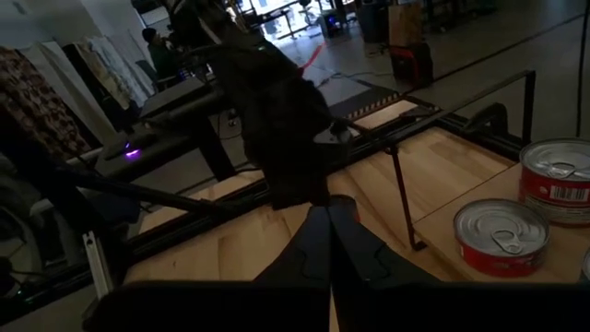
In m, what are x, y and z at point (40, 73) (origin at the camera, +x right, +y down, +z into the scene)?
(-2.847, -1.048, 3.290)

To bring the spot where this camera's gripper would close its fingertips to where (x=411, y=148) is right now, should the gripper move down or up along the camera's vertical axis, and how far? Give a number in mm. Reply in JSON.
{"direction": "up", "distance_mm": 58}

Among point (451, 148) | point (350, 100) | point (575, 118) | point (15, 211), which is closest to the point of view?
point (451, 148)

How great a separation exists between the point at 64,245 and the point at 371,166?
148.8 cm

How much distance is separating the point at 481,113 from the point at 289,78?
40.6 centimetres

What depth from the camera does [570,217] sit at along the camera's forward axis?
1.045 ft

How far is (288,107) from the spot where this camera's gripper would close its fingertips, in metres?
0.266

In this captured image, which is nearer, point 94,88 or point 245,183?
point 245,183

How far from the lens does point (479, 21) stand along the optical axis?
4125 millimetres

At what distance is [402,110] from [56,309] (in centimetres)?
85.9

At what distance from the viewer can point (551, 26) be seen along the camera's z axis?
3128 millimetres

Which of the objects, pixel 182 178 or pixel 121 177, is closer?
pixel 121 177

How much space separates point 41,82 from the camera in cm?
328.0

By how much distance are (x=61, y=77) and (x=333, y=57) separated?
3.517 metres

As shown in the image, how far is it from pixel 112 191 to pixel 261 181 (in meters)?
0.293

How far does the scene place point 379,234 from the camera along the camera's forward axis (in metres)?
0.459

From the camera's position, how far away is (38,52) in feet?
10.756

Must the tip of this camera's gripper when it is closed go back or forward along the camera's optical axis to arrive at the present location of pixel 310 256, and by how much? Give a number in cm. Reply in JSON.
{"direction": "back", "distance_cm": 4.2}

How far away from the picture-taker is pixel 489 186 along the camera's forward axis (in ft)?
1.334

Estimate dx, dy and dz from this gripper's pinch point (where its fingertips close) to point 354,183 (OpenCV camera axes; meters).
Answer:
(0.103, 0.011, 0.480)

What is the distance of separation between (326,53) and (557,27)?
9.428 ft

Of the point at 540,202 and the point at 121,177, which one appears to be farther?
the point at 121,177

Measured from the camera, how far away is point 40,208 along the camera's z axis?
1282 mm

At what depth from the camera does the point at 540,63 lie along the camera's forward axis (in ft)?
8.593

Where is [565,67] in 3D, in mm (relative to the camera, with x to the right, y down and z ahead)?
(2180, -811, 2408)

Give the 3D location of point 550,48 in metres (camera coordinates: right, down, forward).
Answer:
(2.394, -1.125, 2.796)

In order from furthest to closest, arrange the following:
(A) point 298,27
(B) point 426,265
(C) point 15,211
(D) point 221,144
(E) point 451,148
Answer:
1. (A) point 298,27
2. (C) point 15,211
3. (D) point 221,144
4. (E) point 451,148
5. (B) point 426,265
